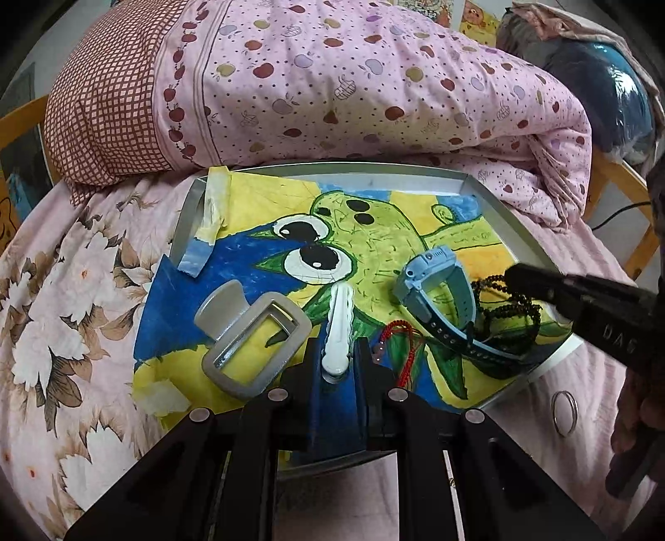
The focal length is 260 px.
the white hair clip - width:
1.3 centimeters
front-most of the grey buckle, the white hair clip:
the white hair clip
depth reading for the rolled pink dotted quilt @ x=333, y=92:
20.1 centimeters
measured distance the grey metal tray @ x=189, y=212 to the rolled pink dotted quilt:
17.7 centimeters
